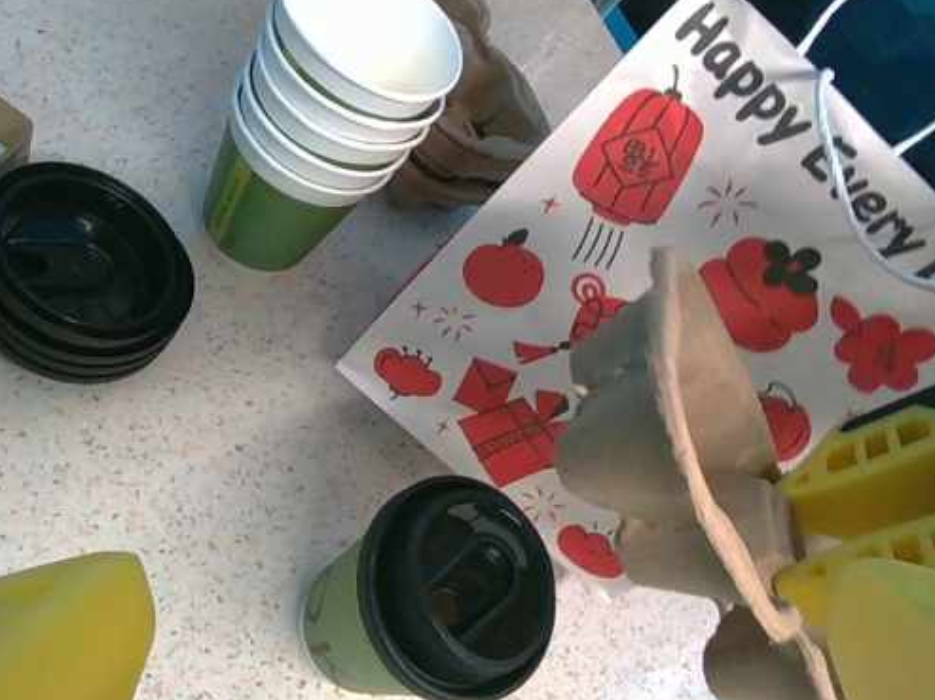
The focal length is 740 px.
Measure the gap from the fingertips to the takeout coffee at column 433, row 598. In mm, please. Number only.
198
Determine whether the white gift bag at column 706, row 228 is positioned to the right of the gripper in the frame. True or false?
true
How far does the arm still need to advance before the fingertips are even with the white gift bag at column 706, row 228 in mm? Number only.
204
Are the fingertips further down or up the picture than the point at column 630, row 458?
down
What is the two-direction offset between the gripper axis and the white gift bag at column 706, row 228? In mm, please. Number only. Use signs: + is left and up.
-83, -25
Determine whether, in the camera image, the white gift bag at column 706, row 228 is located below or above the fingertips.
above
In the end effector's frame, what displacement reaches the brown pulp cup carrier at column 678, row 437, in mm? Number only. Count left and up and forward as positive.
-43, -27, 71
